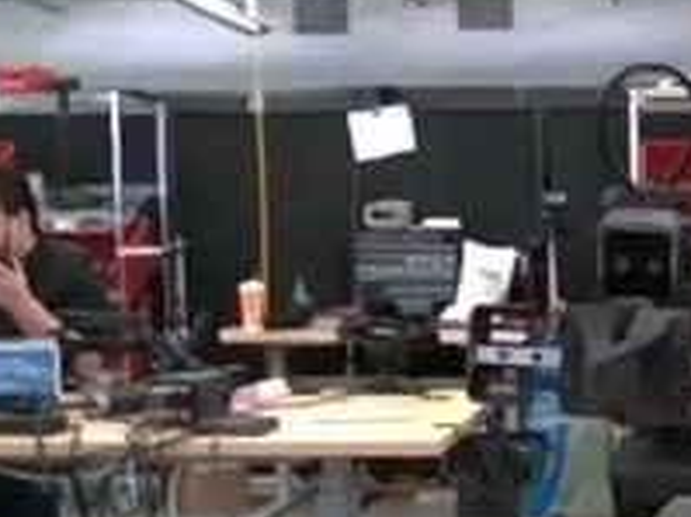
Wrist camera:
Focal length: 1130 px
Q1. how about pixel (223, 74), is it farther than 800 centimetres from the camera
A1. No.

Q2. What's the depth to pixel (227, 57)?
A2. It's 530 centimetres away.

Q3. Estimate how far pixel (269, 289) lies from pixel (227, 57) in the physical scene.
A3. I get 123 centimetres.

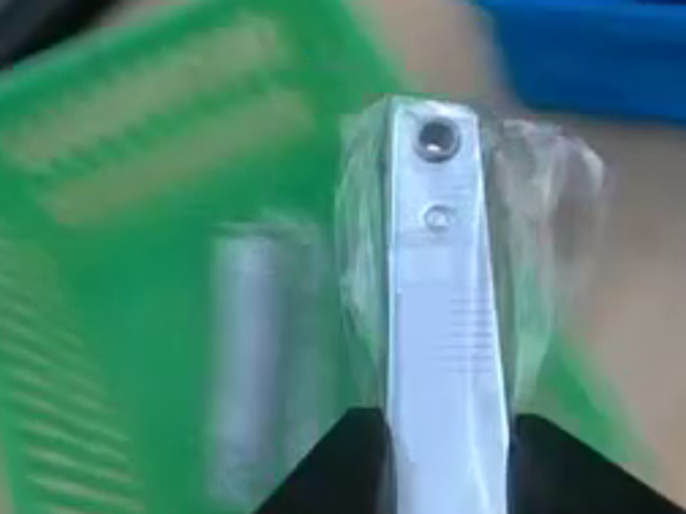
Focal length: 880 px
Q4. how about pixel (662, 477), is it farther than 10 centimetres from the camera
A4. Yes.

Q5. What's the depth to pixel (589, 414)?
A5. It's 16 centimetres away.

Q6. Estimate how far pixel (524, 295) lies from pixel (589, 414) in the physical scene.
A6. I get 6 centimetres.

